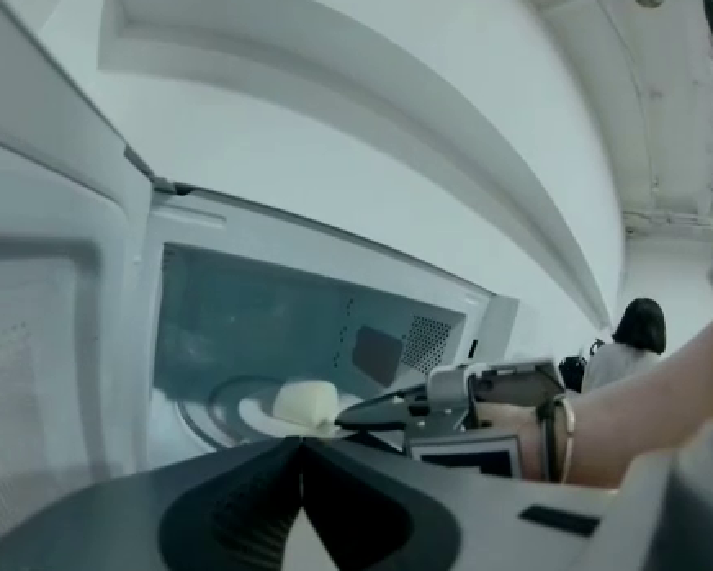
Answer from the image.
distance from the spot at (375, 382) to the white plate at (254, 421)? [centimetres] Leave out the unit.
18.7
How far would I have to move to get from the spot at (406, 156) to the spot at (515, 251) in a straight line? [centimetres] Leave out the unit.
67.1
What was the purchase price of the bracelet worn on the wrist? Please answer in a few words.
Cannot be determined from the photo.
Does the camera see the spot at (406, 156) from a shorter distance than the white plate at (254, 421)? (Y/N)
N.
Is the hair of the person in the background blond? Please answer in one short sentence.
No, the person's hair is dark.
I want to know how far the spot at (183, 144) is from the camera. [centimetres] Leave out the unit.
35.9
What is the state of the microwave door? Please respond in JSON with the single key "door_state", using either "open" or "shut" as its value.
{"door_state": "open"}
